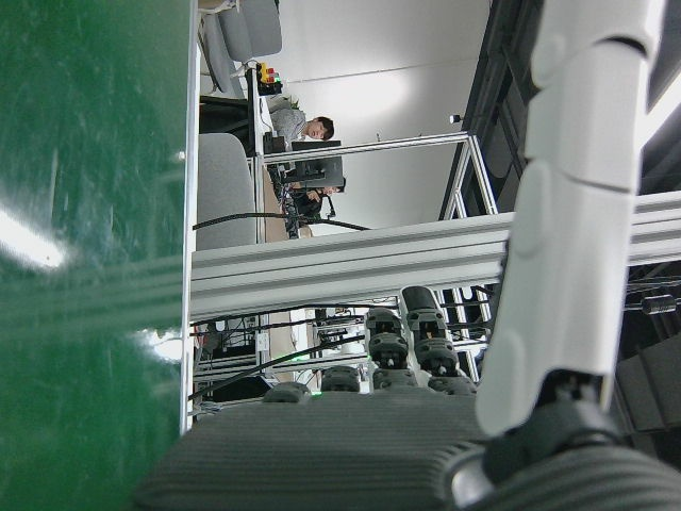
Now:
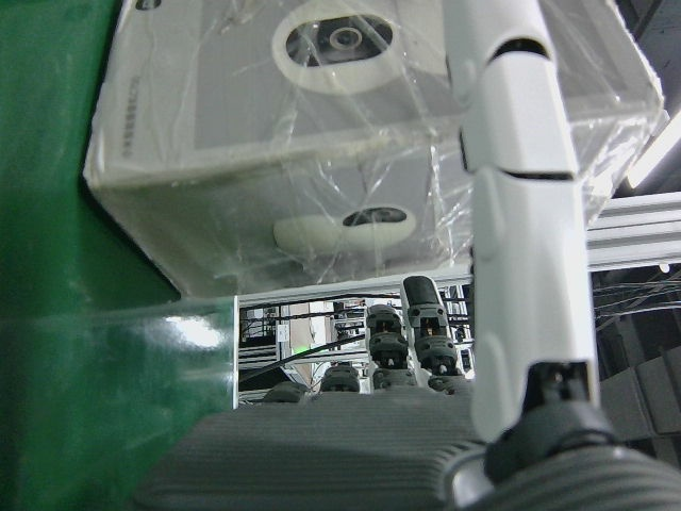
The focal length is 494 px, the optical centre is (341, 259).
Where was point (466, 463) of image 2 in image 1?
moved
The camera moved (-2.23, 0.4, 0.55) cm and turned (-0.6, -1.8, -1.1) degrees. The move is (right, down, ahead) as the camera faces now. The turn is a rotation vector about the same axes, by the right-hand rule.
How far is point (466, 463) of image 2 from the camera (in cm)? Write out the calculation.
In image 1: it moved, so can't triangulate
Depth by eye: about 12.5 cm
